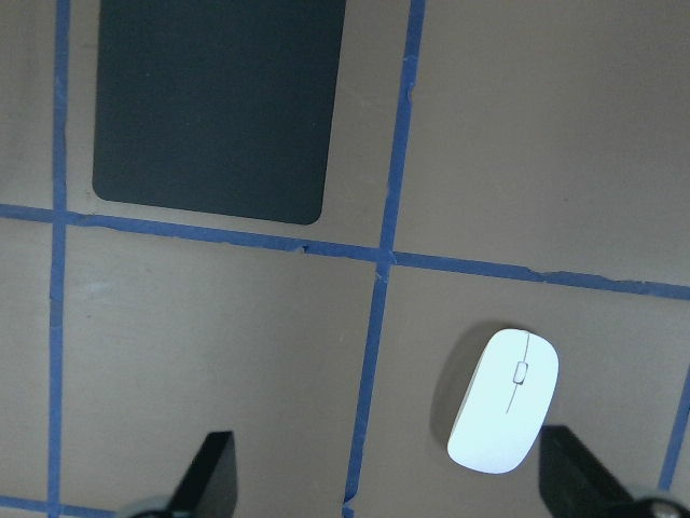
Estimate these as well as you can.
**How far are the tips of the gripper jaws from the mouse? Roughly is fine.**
approx. 9 inches

